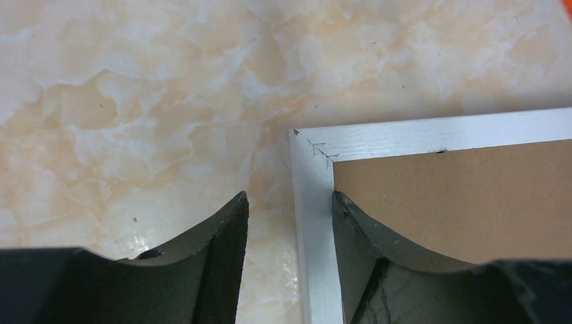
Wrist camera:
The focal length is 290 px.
(1) The brown backing board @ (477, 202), left or right of the fingertips, and how much?
(A) left 4.4 inches (B) right 4.4 inches
Solution: B
(2) would 1 inch of forward travel leave the gripper short of the brown backing board
(A) No (B) Yes
Solution: A
